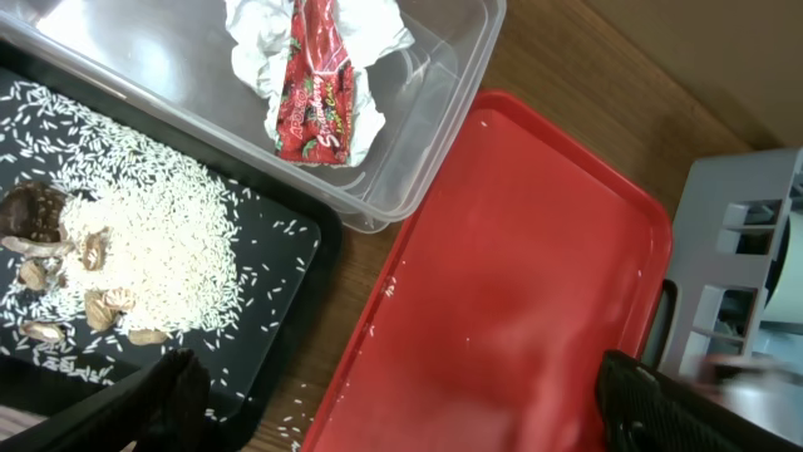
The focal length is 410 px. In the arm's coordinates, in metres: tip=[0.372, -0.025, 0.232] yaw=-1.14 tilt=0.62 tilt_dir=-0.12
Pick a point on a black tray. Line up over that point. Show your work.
Black tray: pixel (282, 259)
Spot straight below the gripper: (293, 286)
Offset right in the picture: about -0.009 m
Offset up in the picture: about 0.022 m
Picture right, in the arm's axes = (cos(yaw), sin(yaw)) = (cos(-1.14), sin(-1.14)) = (0.418, -0.909)
Picture up, in the arm's axes = (-sin(yaw), cos(yaw)) = (0.909, 0.418)
Move = offset right * picture right + offset up * picture up = -0.009 * (0.418, -0.909) + 0.022 * (0.909, 0.418) = (0.016, 0.017) m
New position = tip + move = (0.372, -0.025) + (0.016, 0.017) = (0.388, -0.008) m
Length of the move = sqrt(0.016^2 + 0.017^2) = 0.023 m
Lined up already (within 0.02 m)? 0.023 >= 0.02, so no
